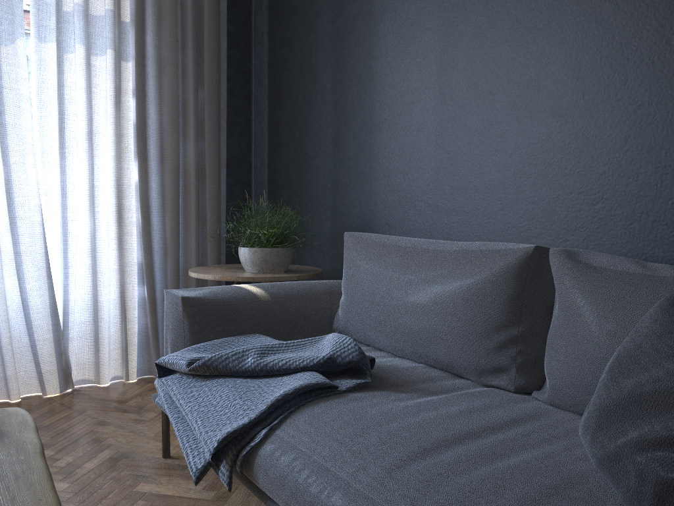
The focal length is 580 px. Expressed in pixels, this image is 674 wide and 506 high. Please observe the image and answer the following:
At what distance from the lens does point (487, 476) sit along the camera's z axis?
1.02 meters

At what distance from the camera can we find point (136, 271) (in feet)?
9.61

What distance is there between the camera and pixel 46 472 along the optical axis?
2.37 feet

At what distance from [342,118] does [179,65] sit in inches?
36.9

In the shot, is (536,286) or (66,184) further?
(66,184)

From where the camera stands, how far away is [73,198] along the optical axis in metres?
2.74

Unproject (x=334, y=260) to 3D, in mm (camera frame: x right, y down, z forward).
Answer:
(-11, -8, 2771)

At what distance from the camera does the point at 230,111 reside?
3363 millimetres

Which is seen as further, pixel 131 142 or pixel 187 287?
pixel 187 287

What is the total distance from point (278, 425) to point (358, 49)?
1787mm

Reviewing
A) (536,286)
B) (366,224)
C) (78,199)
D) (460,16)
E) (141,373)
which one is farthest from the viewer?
(141,373)

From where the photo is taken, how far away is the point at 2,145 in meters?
2.54

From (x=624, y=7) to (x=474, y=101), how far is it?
1.82 feet

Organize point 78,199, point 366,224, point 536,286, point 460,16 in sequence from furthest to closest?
1. point 78,199
2. point 366,224
3. point 460,16
4. point 536,286

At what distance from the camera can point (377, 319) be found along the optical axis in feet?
6.04

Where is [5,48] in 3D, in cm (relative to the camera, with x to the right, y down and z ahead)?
(-144, -93, 253)

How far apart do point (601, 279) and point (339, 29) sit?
186 cm

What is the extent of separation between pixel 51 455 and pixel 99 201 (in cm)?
123

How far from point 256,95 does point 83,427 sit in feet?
6.63

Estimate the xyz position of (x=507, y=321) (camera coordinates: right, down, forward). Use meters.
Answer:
(0.44, 0.15, 1.51)

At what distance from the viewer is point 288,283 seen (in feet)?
7.20

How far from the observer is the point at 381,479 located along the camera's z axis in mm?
1073
